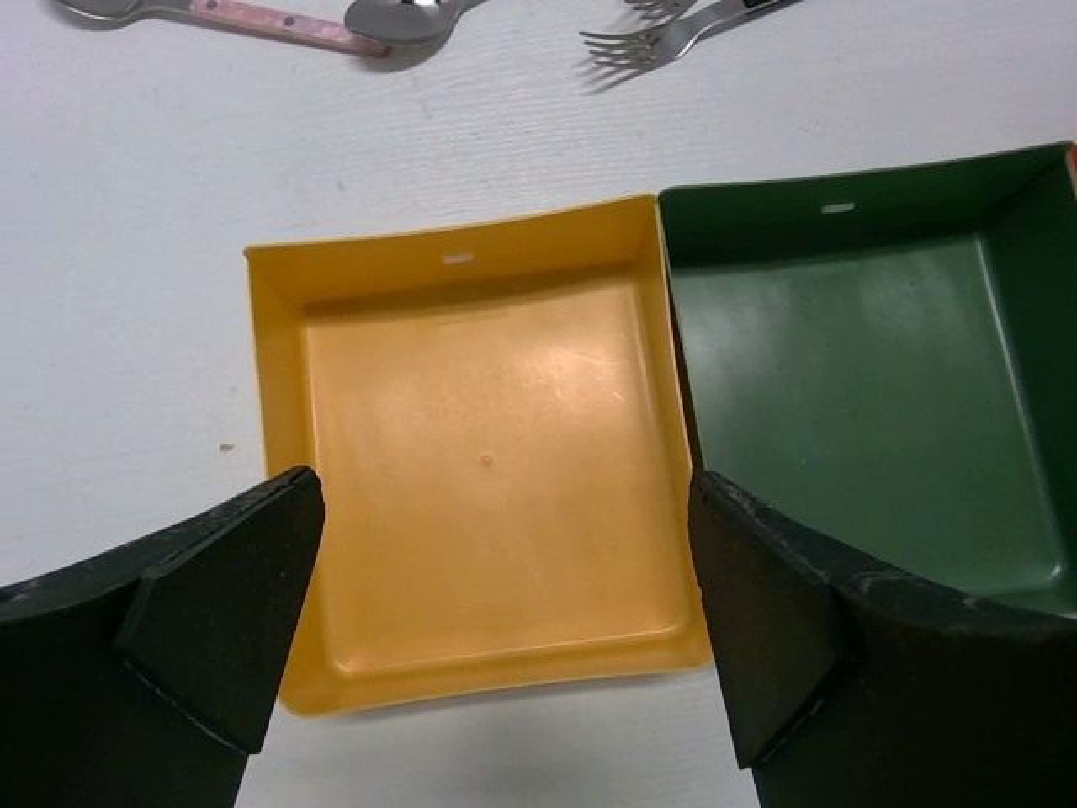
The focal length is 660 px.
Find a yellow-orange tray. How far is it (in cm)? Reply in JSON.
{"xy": [473, 379], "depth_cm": 33.8}
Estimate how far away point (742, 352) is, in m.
0.338
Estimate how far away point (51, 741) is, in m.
0.067
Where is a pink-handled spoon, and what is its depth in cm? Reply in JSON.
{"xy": [345, 41], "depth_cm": 37.0}
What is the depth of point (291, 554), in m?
0.132
